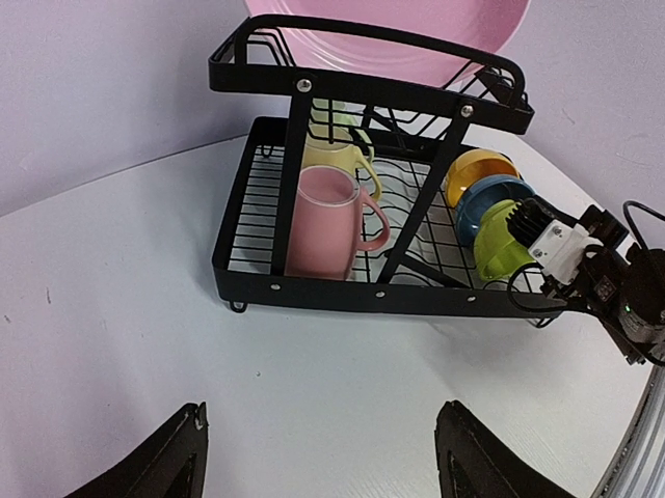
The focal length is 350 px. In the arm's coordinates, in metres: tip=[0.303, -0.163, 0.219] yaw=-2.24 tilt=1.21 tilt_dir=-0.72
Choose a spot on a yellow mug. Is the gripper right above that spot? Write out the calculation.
Yellow mug: at (340, 155)
Going straight down, the gripper lands at: (286, 483)
Offset right in the picture ≈ 0.028 m
Offset up in the picture ≈ 0.273 m
Picture right, in the arm's axes = (cos(yaw), sin(yaw)) = (cos(-2.24), sin(-2.24)) = (-0.620, -0.784)
Picture up, in the arm's axes = (-sin(yaw), cos(yaw)) = (0.784, -0.620)
Move = offset right · picture right + offset up · picture up = 0.028 · (-0.620, -0.784) + 0.273 · (0.784, -0.620) = (0.197, -0.191) m
Target = tip + move = (0.303, -0.163) + (0.197, -0.191) = (0.500, -0.354) m
Distance to move = √(0.197² + (-0.191)²) = 0.274 m
Lined up (within 0.02 m)? 0.274 ≥ 0.02, so no
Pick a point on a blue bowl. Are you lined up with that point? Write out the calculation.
Blue bowl: at (493, 189)
Going straight down, the gripper lands at: (286, 483)
Offset right in the picture ≈ 0.219 m
Offset up in the picture ≈ 0.291 m
Picture right, in the arm's axes = (cos(yaw), sin(yaw)) = (cos(-2.24), sin(-2.24)) = (-0.620, -0.784)
Picture up, in the arm's axes = (-sin(yaw), cos(yaw)) = (0.784, -0.620)
Move = offset right · picture right + offset up · picture up = 0.219 · (-0.620, -0.784) + 0.291 · (0.784, -0.620) = (0.092, -0.352) m
Target = tip + move = (0.303, -0.163) + (0.092, -0.352) = (0.395, -0.515) m
Distance to move = √(0.092² + (-0.352)²) = 0.364 m
Lined up (within 0.02 m)? 0.364 ≥ 0.02, so no
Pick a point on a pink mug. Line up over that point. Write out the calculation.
Pink mug: at (326, 227)
Going straight down, the gripper lands at: (286, 483)
Offset right in the picture ≈ 0.016 m
Offset up in the picture ≈ 0.186 m
Picture right, in the arm's axes = (cos(yaw), sin(yaw)) = (cos(-2.24), sin(-2.24)) = (-0.620, -0.784)
Picture up, in the arm's axes = (-sin(yaw), cos(yaw)) = (0.784, -0.620)
Move = offset right · picture right + offset up · picture up = 0.016 · (-0.620, -0.784) + 0.186 · (0.784, -0.620) = (0.136, -0.128) m
Target = tip + move = (0.303, -0.163) + (0.136, -0.128) = (0.439, -0.291) m
Distance to move = √(0.136² + (-0.128)²) = 0.187 m
Lined up to begin with (within 0.02 m)? 0.187 ≥ 0.02, so no
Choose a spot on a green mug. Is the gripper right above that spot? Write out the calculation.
Green mug: at (500, 254)
Going straight down, the gripper lands at: (286, 483)
Offset right in the picture ≈ 0.206 m
Offset up in the picture ≈ 0.204 m
Picture right, in the arm's axes = (cos(yaw), sin(yaw)) = (cos(-2.24), sin(-2.24)) = (-0.620, -0.784)
Picture up, in the arm's axes = (-sin(yaw), cos(yaw)) = (0.784, -0.620)
Move = offset right · picture right + offset up · picture up = 0.206 · (-0.620, -0.784) + 0.204 · (0.784, -0.620) = (0.032, -0.288) m
Target = tip + move = (0.303, -0.163) + (0.032, -0.288) = (0.335, -0.451) m
Distance to move = √(0.032² + (-0.288)²) = 0.290 m
Lined up (within 0.02 m)? 0.290 ≥ 0.02, so no
